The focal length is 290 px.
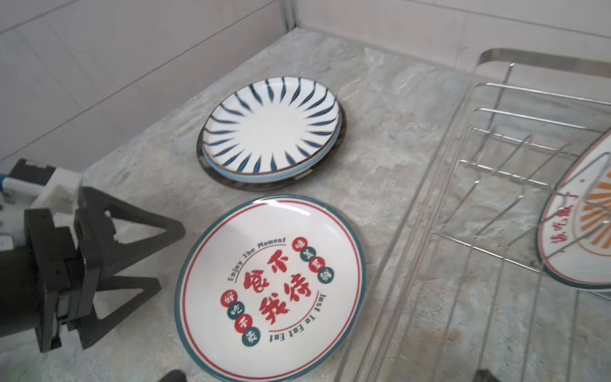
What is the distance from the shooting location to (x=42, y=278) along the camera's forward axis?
0.634 ft

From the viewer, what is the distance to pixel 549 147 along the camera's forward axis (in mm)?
370

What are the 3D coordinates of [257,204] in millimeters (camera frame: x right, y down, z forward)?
(-58, 18, 359)

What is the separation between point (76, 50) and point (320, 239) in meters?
0.478

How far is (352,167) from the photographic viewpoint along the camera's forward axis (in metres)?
0.408

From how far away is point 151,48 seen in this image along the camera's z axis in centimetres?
56.7

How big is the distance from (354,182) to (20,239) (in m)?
0.327

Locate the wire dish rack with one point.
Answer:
(571, 63)

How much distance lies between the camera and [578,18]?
1.304ft

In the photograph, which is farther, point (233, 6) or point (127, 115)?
point (233, 6)

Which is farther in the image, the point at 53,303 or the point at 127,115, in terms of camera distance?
the point at 127,115

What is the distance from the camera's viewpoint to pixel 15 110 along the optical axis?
1.522ft

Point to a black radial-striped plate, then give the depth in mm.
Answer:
[272, 135], 433 mm

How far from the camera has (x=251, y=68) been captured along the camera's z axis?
24.56 inches

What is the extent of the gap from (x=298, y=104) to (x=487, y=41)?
32.8 centimetres

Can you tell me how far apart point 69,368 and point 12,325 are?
5.18 inches

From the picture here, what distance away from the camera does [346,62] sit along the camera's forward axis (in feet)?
1.908

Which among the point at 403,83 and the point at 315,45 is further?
the point at 315,45

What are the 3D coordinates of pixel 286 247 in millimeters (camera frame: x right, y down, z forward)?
(-21, 64, 335)
